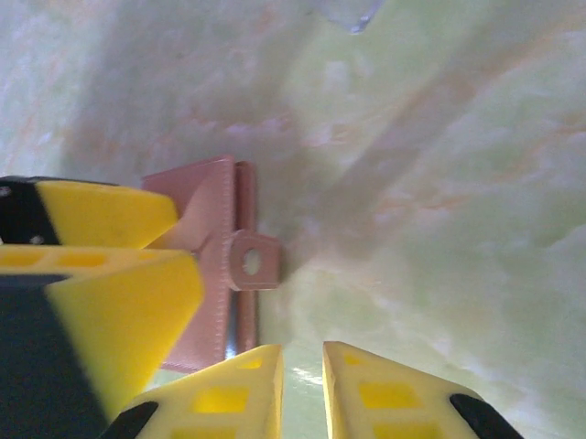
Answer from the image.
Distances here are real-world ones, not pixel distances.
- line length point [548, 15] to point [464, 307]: 99 mm
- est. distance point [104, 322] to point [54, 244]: 125 mm
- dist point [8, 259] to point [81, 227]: 105 mm
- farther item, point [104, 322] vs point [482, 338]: point [482, 338]
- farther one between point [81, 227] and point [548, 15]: point [81, 227]
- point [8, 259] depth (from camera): 77 mm
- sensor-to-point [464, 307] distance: 122 mm
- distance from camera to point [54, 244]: 170 mm
